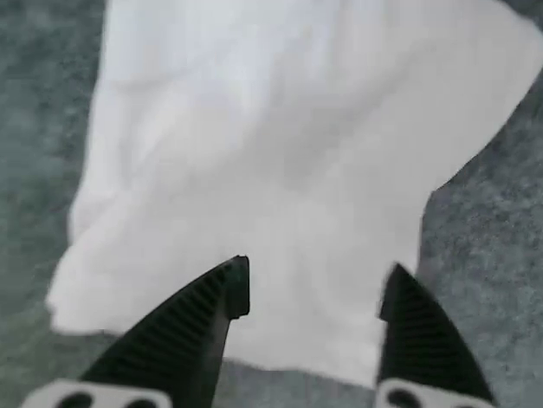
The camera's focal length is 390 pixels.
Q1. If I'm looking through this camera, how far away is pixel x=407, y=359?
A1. 85 mm

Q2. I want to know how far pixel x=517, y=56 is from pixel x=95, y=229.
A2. 180 mm

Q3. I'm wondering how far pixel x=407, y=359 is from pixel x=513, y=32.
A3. 132 mm

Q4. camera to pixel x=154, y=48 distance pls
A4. 146 mm

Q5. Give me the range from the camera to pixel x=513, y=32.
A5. 147 mm

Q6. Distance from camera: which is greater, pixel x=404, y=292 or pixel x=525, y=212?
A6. Pixel x=525, y=212

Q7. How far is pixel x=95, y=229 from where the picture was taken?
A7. 161 mm

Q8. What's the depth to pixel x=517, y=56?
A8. 150 mm

